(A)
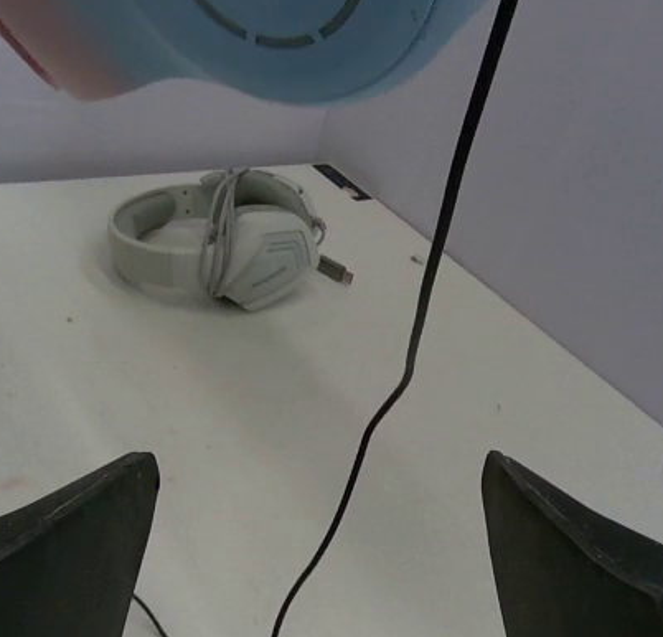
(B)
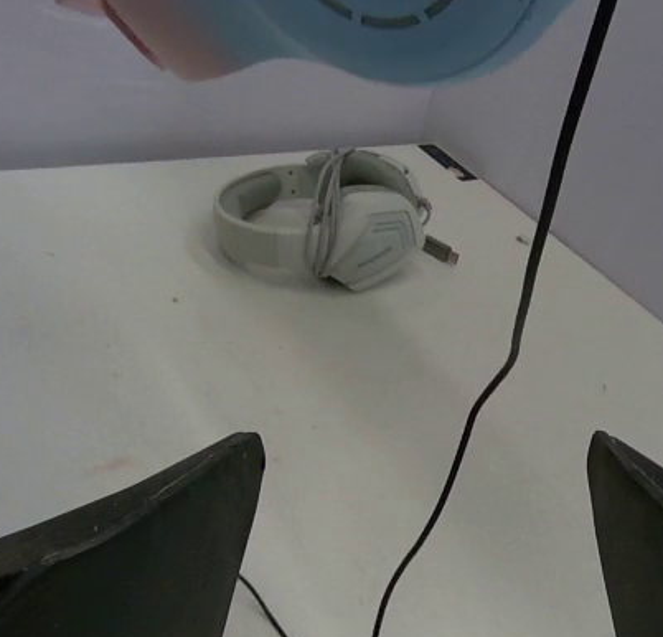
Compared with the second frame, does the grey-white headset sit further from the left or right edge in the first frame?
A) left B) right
B) right
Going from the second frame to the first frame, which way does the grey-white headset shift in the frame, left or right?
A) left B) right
A) left
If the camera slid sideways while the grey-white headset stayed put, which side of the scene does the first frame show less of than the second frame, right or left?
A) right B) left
B) left
